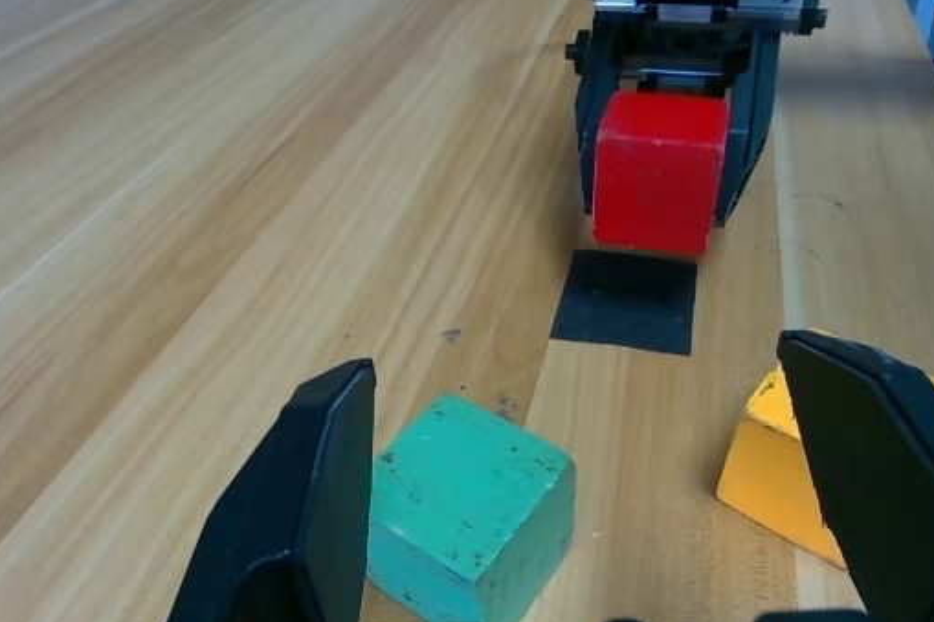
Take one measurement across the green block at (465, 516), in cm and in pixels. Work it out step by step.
True size ≈ 5.2 cm
Opposite edges: (415, 611), (514, 425)
Size in the image = √((514 - 415)² + (611 - 425)²) = 211 px
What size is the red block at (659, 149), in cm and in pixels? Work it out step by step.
True size ≈ 5.3 cm
Opposite edges: (646, 250), (667, 94)
Size in the image = √((667 - 646)² + (250 - 94)²) = 157 px
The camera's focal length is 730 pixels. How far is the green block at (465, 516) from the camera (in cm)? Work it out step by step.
Distance from the camera = focal length · true size / size in the image = 730 · 5.2 / 211 = 18.0 cm
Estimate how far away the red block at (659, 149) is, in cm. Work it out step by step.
Distance from the camera = focal length · true size / size in the image = 730 · 5.3 / 157 = 24.6 cm
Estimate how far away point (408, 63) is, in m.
0.450
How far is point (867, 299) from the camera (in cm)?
26.5
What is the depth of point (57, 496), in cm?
21.5
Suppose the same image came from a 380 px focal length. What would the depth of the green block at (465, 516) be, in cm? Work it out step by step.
Distance from the camera = focal length · true size / size in the image = 380 · 5.2 / 211 = 9.4 cm
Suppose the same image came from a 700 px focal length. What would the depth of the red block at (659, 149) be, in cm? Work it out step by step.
Distance from the camera = focal length · true size / size in the image = 700 · 5.3 / 157 = 23.6 cm
